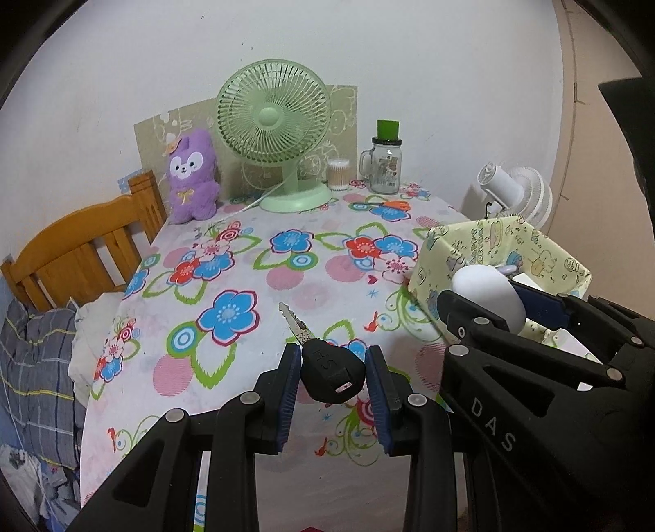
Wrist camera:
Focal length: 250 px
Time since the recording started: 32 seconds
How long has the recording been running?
The recording has been running for 32 seconds.
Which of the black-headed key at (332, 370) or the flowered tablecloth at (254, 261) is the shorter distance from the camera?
The black-headed key
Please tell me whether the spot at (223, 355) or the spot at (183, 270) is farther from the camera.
The spot at (183, 270)
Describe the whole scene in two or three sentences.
A black robotic gripper reaches over a table covered with a floral cloth, holding a key between its jaws. On the table are a green fan, a purple plush toy, a glass jar with a green lid and a patterned fabric basket. A wooden bed frame with dark bedding stands to the left, against a pale wall.
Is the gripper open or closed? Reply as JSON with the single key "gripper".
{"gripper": "closed"}
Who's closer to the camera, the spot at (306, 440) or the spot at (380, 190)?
The spot at (306, 440)
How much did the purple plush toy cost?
Can't tell from the photo.
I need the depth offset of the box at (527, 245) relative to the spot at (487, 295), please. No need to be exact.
156 mm
